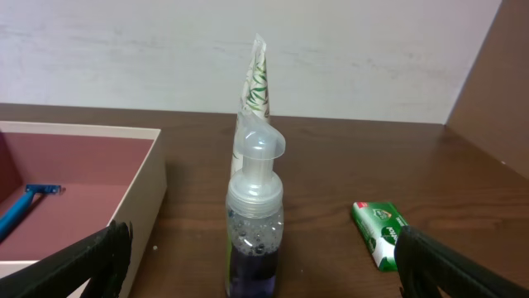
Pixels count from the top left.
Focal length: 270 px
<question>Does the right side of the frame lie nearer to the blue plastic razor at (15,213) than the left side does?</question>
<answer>no</answer>
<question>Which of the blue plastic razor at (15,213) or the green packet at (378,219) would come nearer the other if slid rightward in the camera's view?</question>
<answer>the blue plastic razor</answer>
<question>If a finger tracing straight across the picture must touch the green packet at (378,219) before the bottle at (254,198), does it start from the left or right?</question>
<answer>right</answer>
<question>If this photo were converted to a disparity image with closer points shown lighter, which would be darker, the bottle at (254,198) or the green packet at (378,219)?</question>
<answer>the green packet</answer>
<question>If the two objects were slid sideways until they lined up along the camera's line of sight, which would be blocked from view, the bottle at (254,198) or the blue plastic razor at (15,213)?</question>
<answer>the blue plastic razor</answer>
